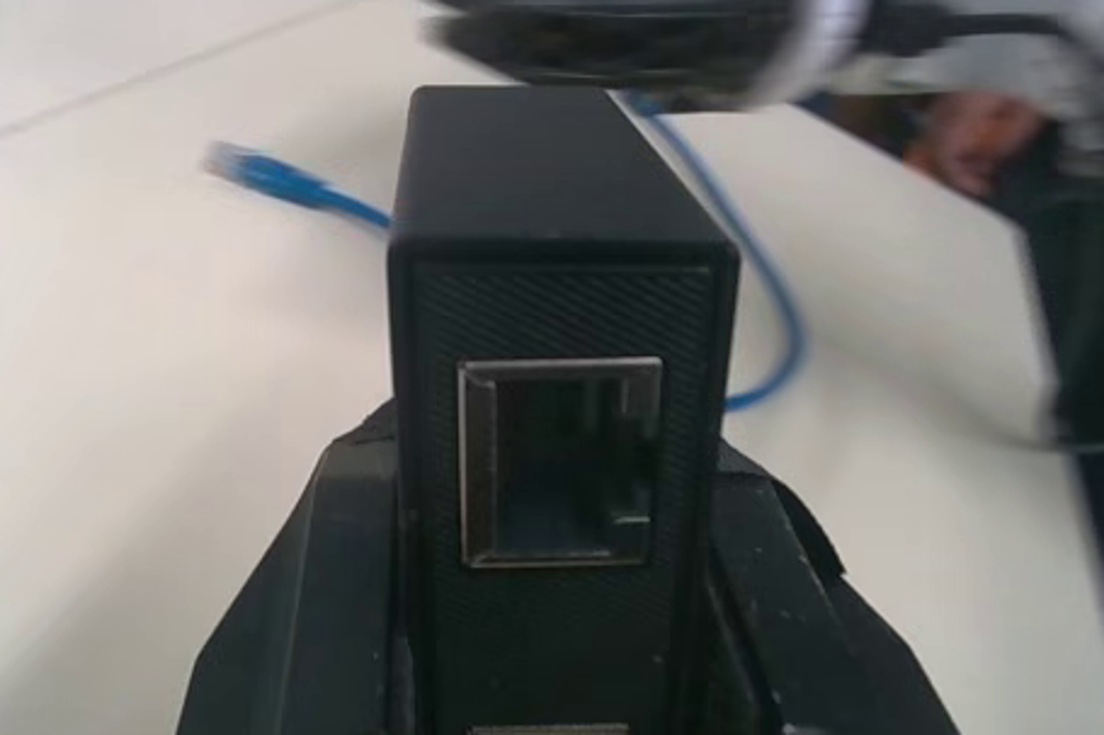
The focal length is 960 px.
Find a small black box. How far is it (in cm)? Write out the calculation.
Pixel: (564, 282)
Endpoints: (401, 504), (707, 504)
Size in pixels = 707 - 401 = 306 px
Actual size ~ 2.0 cm
Depth = focal length * actual size / size in pixels = 960 * 2.0 / 306 = 6.3 cm
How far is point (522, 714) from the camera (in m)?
0.068
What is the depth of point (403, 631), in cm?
6.5
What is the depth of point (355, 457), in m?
0.081
